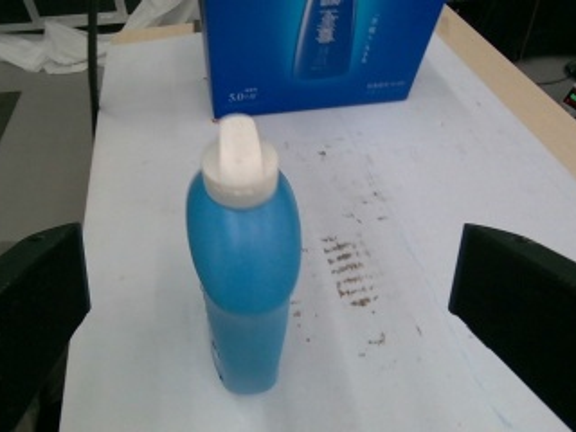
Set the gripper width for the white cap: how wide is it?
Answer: 31 mm
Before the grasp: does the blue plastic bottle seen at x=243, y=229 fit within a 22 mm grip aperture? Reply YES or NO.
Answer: NO
